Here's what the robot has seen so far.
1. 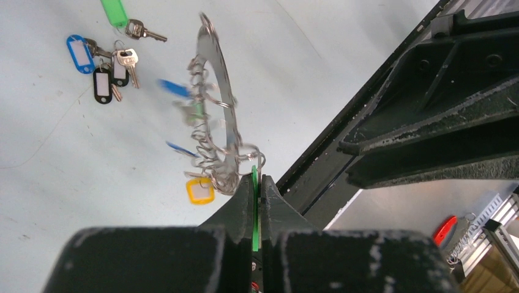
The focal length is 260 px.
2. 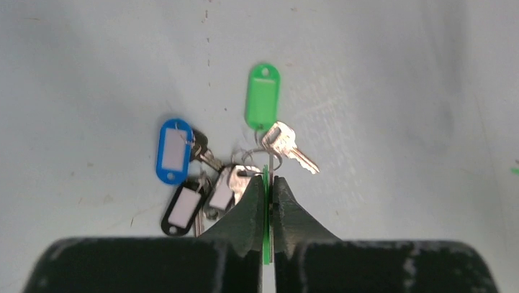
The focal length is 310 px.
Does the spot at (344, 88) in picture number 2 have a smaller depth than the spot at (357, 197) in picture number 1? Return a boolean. True
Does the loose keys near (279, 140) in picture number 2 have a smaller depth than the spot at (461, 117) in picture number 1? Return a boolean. False
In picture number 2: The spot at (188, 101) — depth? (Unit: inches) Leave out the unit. 8.7
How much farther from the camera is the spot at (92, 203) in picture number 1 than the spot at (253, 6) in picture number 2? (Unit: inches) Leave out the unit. 6.8
